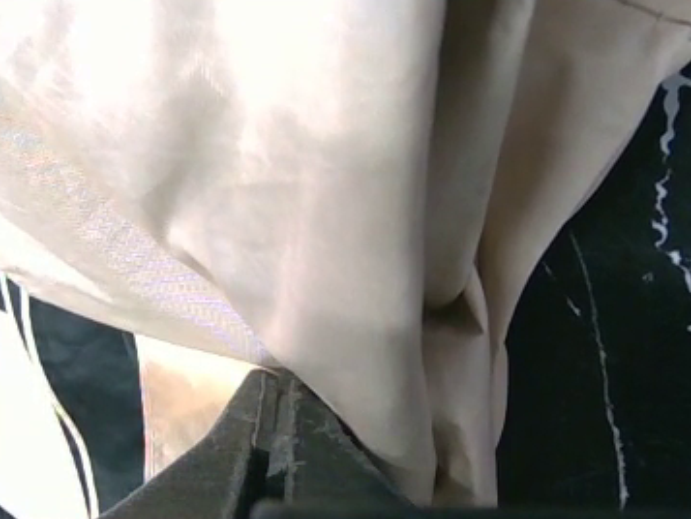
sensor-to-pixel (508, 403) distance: 12.7cm
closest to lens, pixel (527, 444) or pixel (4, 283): pixel (527, 444)
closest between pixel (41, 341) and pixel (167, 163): pixel (167, 163)
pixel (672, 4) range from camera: 9.8cm
